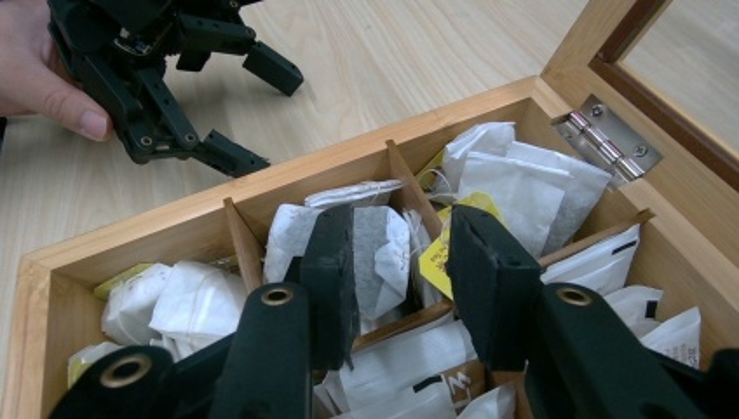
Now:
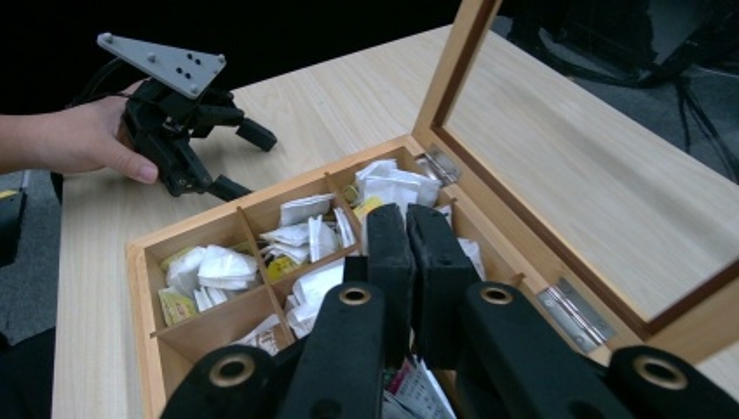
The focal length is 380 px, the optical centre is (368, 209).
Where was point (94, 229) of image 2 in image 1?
[38, 201]
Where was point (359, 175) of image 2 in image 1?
[453, 149]
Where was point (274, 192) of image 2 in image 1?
[296, 174]
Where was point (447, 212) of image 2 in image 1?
[629, 237]
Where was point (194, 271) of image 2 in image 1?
[147, 312]
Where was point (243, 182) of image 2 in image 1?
[250, 143]
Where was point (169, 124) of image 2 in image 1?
[126, 42]
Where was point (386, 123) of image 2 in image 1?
[464, 60]
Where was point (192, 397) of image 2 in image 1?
on the gripper
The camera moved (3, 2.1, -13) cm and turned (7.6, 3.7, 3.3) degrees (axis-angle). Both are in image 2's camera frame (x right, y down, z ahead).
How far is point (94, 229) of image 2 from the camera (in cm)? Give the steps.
Same point in image 1: (38, 201)
Lens distortion: small
Without the rotation = (38, 201) rotated by (-7.6, -3.7, -3.3) degrees = (-10, 274)
Parallax in x = -10 - 94 = -104 px
Pixels from centre = -10 - 368 = -378 px
Depth = (focal length * move right - pixels from centre * move ahead) / parallax = (380 * 3 - (-378) * (-13)) / (-104) = (1140 - 4914) / (-104) = -3774 / (-104) = 36.3 cm
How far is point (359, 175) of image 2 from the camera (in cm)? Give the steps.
Same point in image 1: (453, 149)
Lens distortion: small
Without the rotation = (453, 149) rotated by (-7.6, -3.7, -3.3) degrees = (425, 196)
Parallax in x = 425 - 359 = 66 px
Pixels from centre = 425 - 368 = 57 px
Depth = (focal length * move right - pixels from centre * move ahead) / parallax = (380 * 3 - 57 * (-13)) / 66 = (1140 - (-741)) / 66 = 1881 / 66 = 28.5 cm
